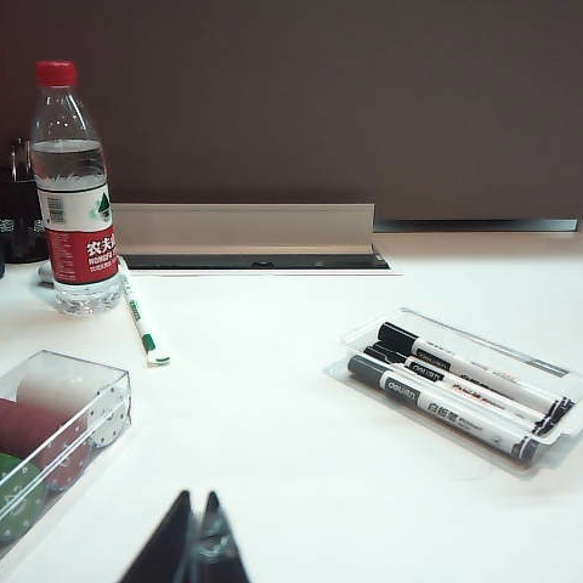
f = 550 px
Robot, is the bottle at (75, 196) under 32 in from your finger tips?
Yes.

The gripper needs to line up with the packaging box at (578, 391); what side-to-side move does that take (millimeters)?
Right 232 mm.

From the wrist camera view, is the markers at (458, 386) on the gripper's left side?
No.

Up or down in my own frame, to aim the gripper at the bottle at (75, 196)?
Down.

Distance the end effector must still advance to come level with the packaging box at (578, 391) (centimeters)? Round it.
24 cm.

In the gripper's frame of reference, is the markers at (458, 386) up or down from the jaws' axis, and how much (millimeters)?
Down 172 mm.

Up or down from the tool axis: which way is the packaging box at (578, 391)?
Down.

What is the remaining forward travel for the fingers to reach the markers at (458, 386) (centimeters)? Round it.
25 cm.

